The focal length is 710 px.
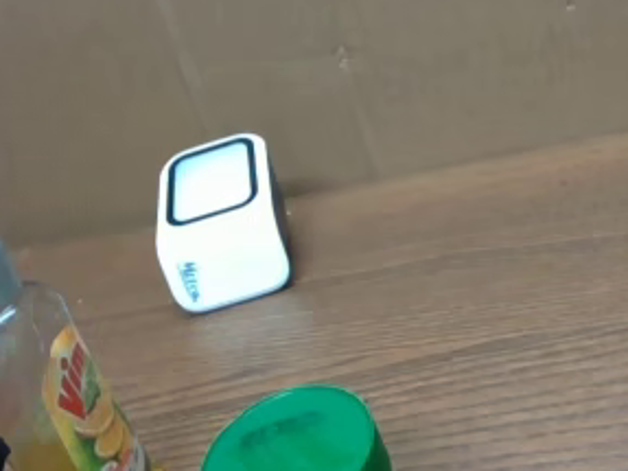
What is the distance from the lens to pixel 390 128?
0.632 meters

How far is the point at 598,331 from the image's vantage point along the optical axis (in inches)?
14.90

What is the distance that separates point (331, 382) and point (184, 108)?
1.154ft

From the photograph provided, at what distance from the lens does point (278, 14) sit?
60.3cm

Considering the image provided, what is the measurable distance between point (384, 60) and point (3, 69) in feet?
1.220

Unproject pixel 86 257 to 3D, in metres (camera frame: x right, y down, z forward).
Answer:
(-0.222, 0.021, 0.721)

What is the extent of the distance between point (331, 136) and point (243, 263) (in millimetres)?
184

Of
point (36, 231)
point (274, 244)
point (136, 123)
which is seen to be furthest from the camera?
point (36, 231)

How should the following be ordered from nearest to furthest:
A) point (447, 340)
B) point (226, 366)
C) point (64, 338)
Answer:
1. point (64, 338)
2. point (447, 340)
3. point (226, 366)

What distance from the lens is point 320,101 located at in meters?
0.636

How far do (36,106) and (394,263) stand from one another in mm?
414

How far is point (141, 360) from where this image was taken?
0.512 metres

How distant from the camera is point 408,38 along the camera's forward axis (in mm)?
586

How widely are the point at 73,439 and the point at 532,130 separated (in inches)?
17.37

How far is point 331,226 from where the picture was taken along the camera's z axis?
1.974ft

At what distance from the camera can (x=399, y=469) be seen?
34.3 cm

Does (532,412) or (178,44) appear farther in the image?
(178,44)

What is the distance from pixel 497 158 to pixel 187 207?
272mm

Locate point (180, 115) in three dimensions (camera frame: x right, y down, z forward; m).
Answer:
(-0.124, -0.114, 0.679)

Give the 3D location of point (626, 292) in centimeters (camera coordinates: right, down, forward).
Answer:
(18.1, 3.3, 39.8)

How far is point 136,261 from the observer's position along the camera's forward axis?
669 millimetres

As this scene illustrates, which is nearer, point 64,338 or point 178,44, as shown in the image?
point 64,338

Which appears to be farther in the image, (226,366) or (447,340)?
(226,366)
